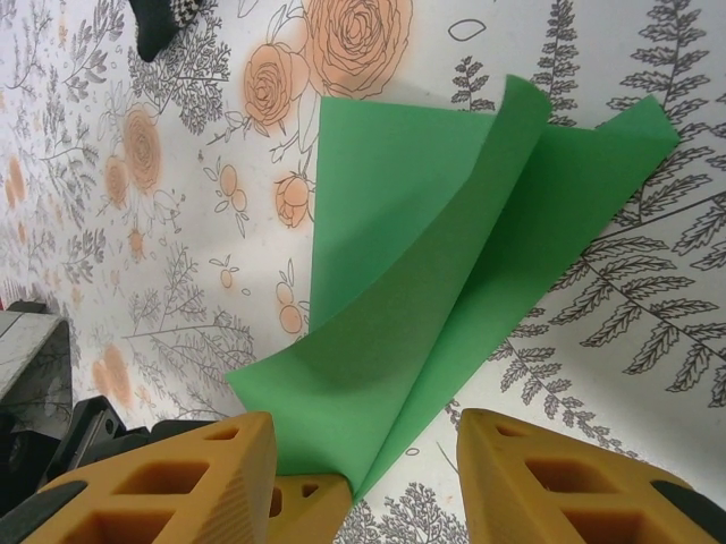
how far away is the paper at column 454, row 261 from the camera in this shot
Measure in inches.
Along the camera's viewing axis, the paper at column 454, row 261 is 3.5in out.

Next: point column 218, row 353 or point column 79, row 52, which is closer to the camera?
Between point column 218, row 353 and point column 79, row 52, the one more in the foreground is point column 218, row 353.

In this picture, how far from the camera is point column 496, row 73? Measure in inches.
In this image, the depth of point column 496, row 73 is roughly 3.9in.

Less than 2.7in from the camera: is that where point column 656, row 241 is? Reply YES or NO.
NO

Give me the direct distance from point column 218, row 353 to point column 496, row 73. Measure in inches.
A string stretched from point column 218, row 353 to point column 496, row 73 would measure 6.7in.

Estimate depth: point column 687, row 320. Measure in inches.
The estimated depth of point column 687, row 320 from the camera is 3.3in.

